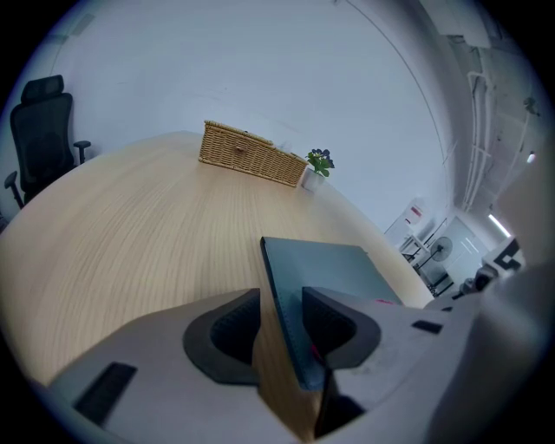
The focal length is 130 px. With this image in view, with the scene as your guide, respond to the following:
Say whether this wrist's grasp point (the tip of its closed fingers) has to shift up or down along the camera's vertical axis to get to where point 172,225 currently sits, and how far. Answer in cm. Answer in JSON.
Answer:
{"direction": "up", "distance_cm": 4.9}

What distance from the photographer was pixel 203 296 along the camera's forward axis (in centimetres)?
9.2

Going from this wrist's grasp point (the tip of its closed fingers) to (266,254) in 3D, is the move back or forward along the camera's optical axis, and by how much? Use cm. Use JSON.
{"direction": "forward", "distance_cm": 3.8}

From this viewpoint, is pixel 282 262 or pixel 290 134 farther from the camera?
pixel 290 134

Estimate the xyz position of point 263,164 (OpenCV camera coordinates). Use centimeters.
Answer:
(-4.2, -16.5, 35.2)

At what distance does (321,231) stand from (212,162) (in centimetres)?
31.7

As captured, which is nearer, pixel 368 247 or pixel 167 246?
pixel 167 246

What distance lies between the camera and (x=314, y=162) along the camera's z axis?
414 mm

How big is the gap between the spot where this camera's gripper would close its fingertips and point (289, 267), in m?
0.03

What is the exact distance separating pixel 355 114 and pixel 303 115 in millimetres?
430

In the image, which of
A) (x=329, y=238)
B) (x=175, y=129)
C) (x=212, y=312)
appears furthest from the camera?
(x=175, y=129)

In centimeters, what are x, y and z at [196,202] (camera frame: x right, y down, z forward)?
(-12.2, -2.9, 17.6)

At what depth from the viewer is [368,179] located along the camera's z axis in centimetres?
107.5

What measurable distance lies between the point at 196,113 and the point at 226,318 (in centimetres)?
98.9

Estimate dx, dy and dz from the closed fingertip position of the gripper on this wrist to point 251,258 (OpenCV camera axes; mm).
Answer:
(-38, -11, 33)

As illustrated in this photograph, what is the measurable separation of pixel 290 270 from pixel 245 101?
0.92 m

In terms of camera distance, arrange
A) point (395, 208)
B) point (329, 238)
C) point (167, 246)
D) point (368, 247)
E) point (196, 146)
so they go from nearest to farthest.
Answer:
point (167, 246) < point (329, 238) < point (368, 247) < point (196, 146) < point (395, 208)

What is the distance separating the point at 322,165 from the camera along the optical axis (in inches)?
16.36

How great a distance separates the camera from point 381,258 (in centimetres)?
29.1

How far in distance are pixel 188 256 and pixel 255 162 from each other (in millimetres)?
307

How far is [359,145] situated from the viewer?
86.6 cm

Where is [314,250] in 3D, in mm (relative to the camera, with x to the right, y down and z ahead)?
(54, 42, 187)

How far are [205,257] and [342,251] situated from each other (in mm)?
214

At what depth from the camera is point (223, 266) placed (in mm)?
121

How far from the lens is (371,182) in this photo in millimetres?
1103

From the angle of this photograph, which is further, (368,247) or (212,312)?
(368,247)

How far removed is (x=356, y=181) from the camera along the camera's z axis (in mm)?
1075
